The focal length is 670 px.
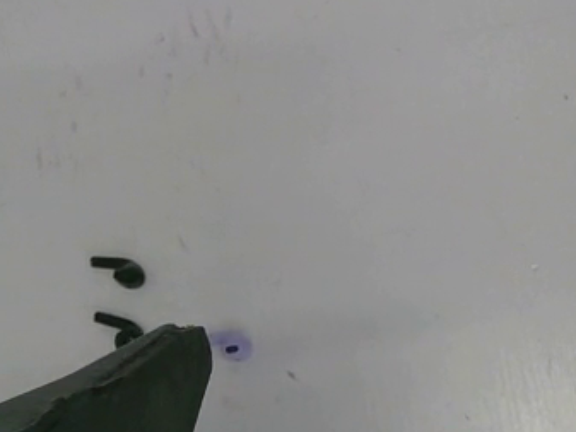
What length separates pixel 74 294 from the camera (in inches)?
14.46

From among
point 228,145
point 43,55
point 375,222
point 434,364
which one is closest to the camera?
point 434,364

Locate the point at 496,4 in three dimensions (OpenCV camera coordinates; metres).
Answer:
(0.118, -0.120, 0.374)

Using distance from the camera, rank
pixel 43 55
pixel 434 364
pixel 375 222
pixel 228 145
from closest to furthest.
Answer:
pixel 434 364 < pixel 375 222 < pixel 228 145 < pixel 43 55

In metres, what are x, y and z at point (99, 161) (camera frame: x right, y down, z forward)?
(-0.101, -0.029, 0.387)

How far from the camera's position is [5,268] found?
1.240ft

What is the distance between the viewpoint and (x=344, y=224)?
0.35 meters

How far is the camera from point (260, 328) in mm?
345

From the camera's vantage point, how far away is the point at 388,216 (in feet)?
1.15

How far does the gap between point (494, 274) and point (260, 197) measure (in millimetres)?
130

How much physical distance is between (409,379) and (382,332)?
0.03m

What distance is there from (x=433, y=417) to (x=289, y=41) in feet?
0.72

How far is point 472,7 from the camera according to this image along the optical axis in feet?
1.23

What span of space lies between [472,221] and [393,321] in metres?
0.07

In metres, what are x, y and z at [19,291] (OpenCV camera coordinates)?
(-0.139, 0.040, 0.373)

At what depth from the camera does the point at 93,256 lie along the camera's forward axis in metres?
0.37

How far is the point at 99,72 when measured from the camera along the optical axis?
402 mm

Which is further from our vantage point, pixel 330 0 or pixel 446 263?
pixel 330 0

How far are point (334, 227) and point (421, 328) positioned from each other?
7.0 cm

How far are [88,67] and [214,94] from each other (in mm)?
76

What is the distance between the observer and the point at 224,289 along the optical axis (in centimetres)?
35.4

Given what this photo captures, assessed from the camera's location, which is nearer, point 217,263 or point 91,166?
point 217,263

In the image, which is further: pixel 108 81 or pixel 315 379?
pixel 108 81
